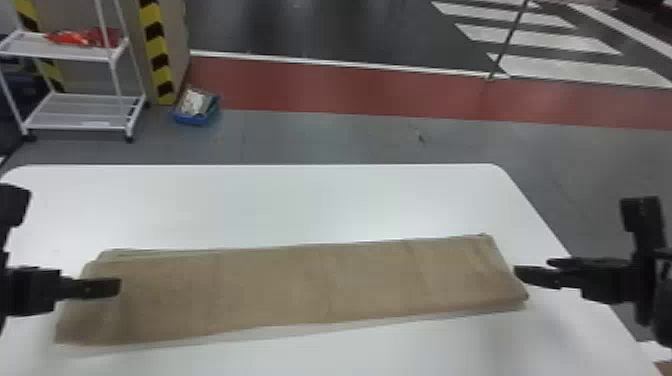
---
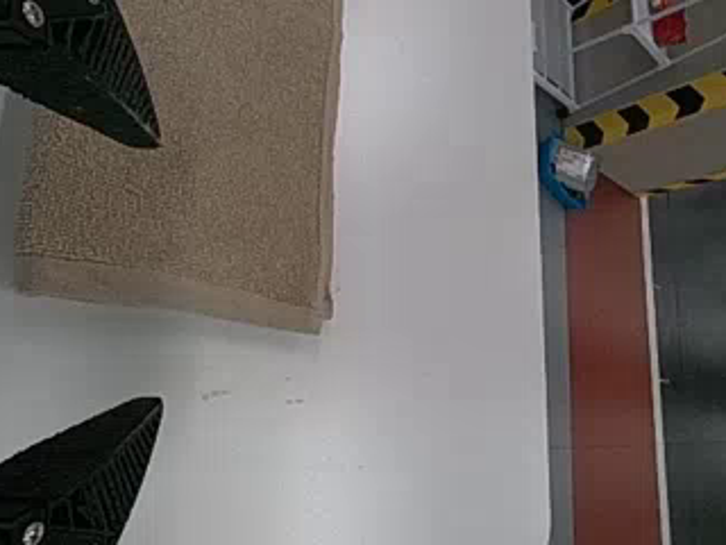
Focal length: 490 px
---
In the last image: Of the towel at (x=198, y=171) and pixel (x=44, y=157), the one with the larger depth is the towel at (x=198, y=171).
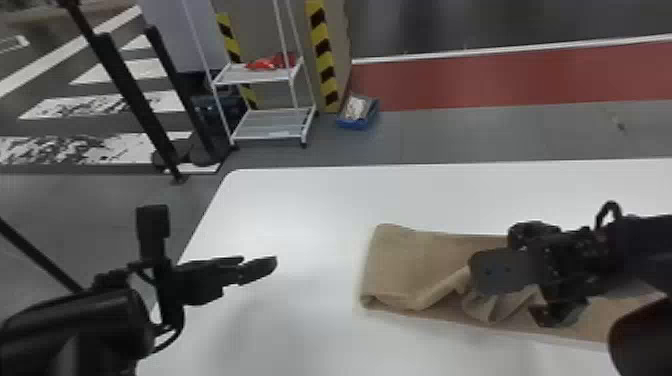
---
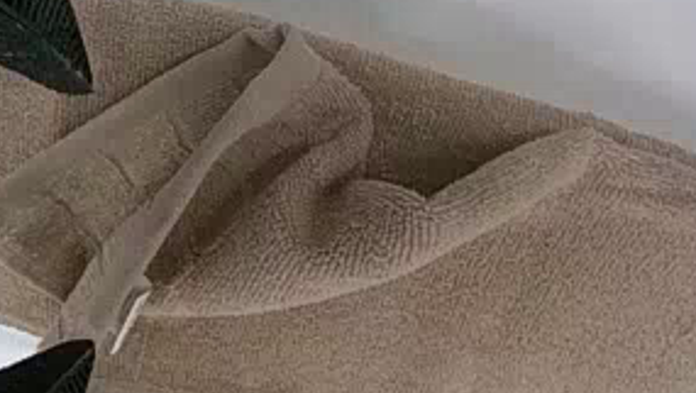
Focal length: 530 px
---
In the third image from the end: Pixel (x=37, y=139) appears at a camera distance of 0.21 m.
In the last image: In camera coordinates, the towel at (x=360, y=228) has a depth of 0.16 m.
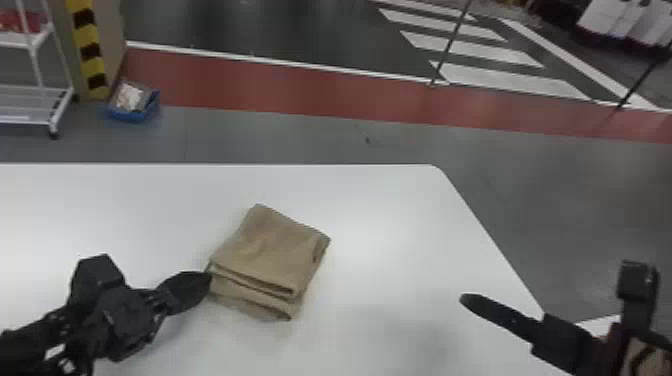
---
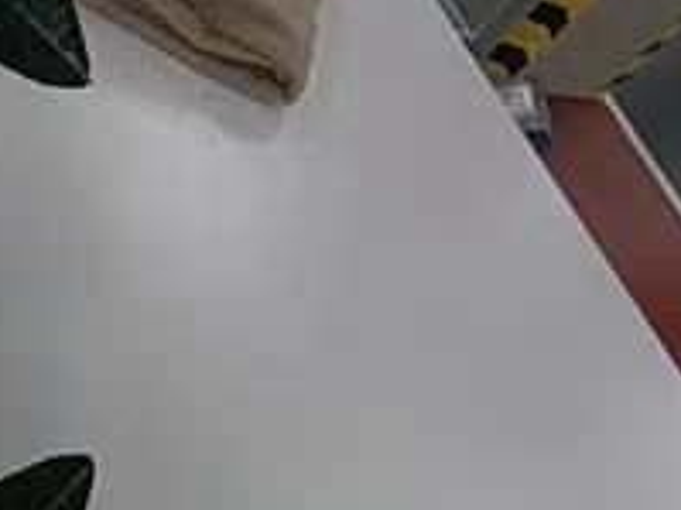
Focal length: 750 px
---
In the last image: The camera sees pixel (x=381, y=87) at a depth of 0.57 m.
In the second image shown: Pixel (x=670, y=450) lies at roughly 2.59 m from the camera.
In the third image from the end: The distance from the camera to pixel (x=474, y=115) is 0.19 m.
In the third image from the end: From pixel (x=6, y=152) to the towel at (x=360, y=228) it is 0.15 m.
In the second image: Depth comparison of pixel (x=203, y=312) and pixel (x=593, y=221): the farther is pixel (x=593, y=221).
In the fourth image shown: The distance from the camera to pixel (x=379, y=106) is 0.19 m.
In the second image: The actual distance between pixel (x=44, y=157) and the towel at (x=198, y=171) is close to 0.07 m.
